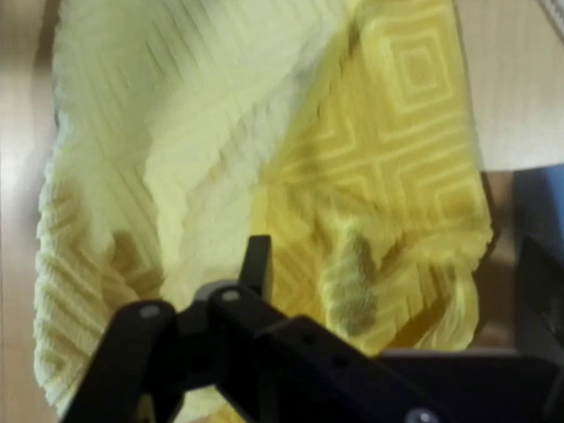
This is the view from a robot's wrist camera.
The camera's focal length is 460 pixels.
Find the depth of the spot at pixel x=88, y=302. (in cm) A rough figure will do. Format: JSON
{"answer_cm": 24}
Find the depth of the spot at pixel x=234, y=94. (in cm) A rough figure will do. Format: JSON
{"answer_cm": 27}
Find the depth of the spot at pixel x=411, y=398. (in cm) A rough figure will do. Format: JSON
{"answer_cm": 7}
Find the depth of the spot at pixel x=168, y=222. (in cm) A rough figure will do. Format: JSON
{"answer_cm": 27}
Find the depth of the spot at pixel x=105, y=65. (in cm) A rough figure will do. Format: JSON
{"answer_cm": 27}
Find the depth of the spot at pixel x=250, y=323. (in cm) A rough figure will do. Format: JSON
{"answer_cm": 10}
